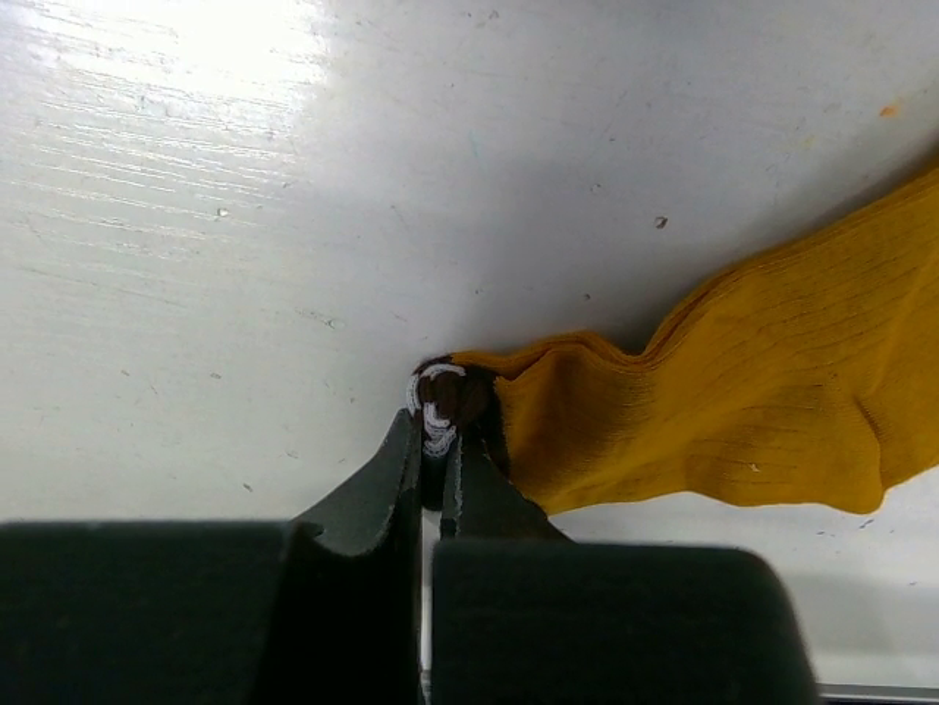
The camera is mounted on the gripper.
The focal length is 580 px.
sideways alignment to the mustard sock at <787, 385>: Right 8.6 cm
